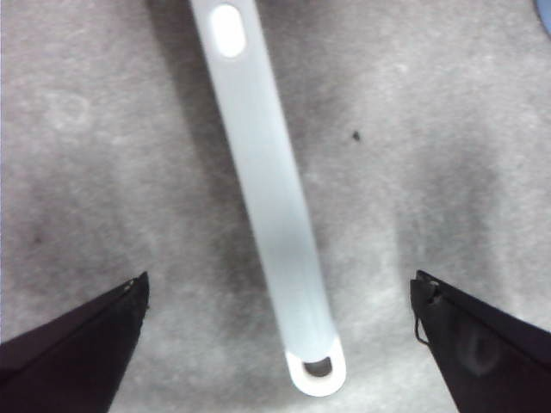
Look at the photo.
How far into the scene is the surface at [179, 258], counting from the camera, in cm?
14 centimetres or so.
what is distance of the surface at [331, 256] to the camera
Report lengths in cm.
Its depth is about 14 centimetres.
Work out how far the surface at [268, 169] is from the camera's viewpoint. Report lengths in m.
I'd estimate 0.14 metres.
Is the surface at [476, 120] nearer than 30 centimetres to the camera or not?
Yep.
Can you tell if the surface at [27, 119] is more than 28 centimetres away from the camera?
Nope.
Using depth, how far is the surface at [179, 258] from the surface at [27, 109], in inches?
I get 3 inches.
